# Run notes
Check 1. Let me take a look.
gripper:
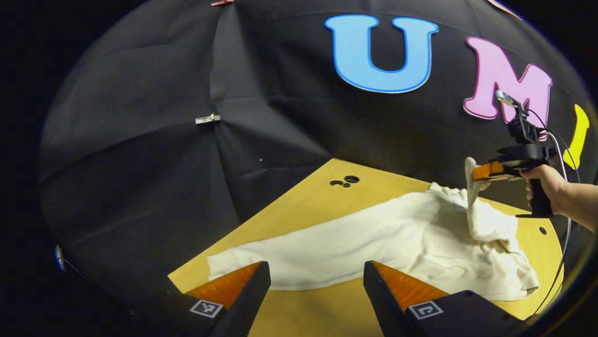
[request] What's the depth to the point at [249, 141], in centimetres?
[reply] 76cm.
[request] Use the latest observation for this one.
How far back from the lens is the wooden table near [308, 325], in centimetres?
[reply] It's 21cm away.
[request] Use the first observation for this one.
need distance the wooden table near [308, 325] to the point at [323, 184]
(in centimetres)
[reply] About 46cm.
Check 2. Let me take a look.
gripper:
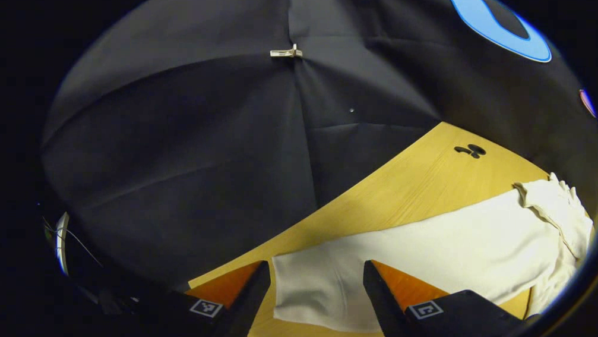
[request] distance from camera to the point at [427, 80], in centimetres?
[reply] It's 39cm away.
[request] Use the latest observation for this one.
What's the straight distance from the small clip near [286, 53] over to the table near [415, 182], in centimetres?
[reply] Estimated: 50cm.
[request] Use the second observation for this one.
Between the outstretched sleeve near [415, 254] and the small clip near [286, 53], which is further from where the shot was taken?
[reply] The small clip.
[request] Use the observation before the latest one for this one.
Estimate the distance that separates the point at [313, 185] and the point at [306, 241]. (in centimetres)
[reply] Close to 24cm.
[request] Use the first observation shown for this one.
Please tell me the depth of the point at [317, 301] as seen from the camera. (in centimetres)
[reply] About 25cm from the camera.
